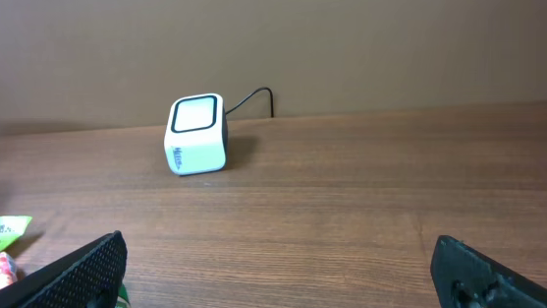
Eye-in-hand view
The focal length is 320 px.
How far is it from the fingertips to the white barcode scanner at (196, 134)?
404 millimeters
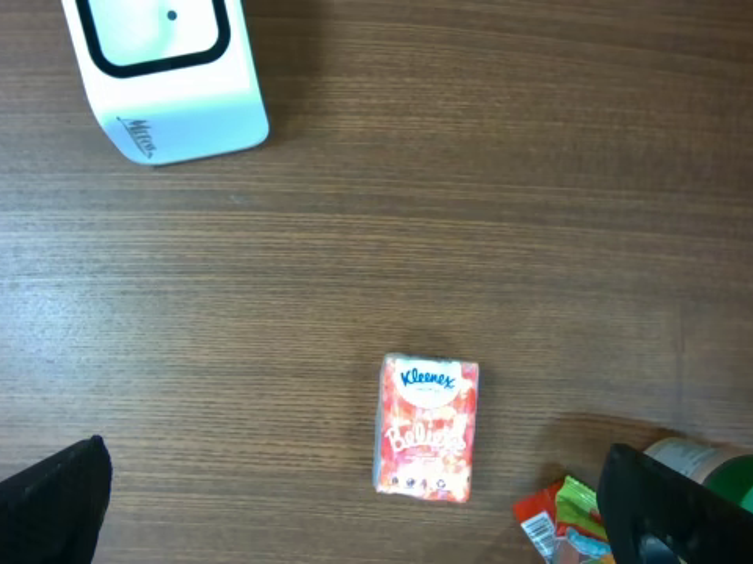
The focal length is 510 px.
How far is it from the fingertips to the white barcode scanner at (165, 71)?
241 millimeters
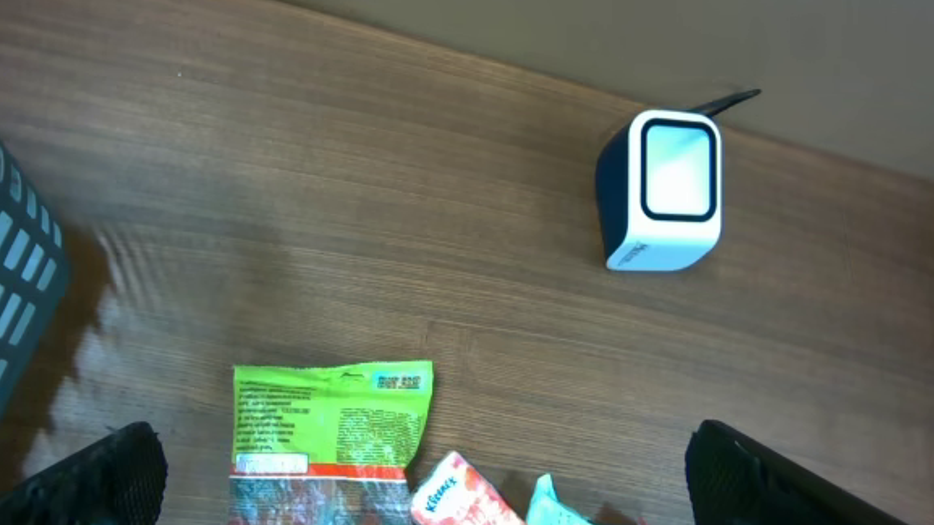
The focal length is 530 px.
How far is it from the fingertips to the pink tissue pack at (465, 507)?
294 millimeters
